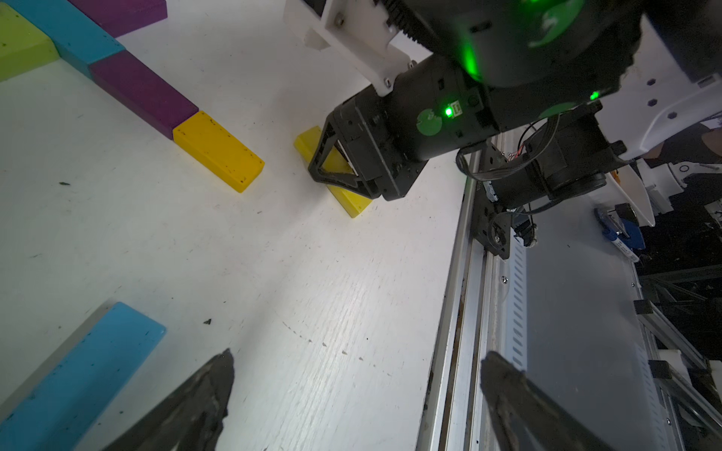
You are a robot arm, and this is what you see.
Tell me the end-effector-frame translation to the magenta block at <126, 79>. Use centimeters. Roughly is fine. left by 16, up by 9, forward by 14
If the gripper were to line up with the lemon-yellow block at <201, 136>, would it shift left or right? left
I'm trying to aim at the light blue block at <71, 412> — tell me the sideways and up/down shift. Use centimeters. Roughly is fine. left by 13, down by 4
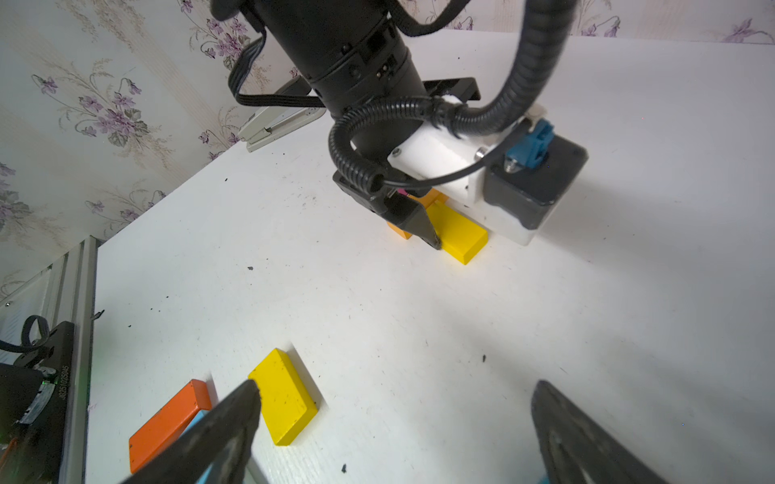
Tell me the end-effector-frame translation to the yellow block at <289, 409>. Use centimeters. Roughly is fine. left by 7, down by 10, forward by 6
